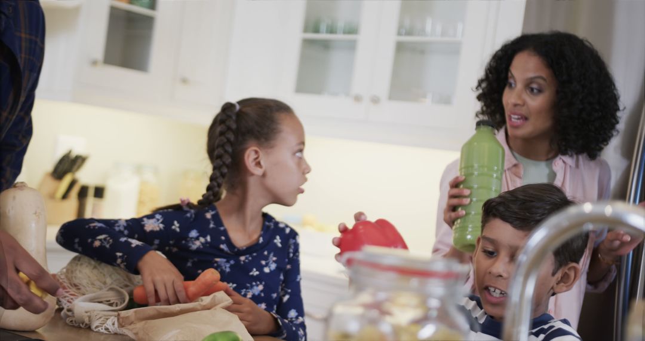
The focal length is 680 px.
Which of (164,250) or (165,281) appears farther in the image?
(164,250)

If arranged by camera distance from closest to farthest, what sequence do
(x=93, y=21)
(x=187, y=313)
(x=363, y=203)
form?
(x=187, y=313) → (x=93, y=21) → (x=363, y=203)

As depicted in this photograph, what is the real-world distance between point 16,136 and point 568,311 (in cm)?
133

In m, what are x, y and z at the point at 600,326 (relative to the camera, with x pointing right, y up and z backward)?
(0.80, -0.45, -1.96)

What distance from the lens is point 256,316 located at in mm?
1199

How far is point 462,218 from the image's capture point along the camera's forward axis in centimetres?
130

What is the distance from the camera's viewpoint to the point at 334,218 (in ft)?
10.3

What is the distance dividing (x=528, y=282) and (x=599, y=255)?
1.29m

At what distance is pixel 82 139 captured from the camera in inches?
114

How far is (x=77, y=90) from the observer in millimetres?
2525

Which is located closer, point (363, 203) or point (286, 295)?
point (286, 295)

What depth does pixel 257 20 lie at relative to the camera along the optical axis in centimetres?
287

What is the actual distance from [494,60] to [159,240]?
3.46 ft

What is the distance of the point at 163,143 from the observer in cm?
322

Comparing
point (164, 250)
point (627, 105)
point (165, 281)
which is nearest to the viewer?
point (165, 281)

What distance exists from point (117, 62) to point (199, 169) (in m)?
0.80

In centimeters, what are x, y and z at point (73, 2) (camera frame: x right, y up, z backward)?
(-90, 60, -244)

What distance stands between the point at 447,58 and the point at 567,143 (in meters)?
1.02

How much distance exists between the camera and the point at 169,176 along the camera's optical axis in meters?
3.25

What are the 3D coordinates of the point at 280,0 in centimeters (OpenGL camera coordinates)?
(-18, 73, -290)

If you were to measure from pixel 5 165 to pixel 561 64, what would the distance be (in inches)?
49.8

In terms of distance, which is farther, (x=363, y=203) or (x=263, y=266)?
(x=363, y=203)

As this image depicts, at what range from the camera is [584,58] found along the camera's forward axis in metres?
1.72
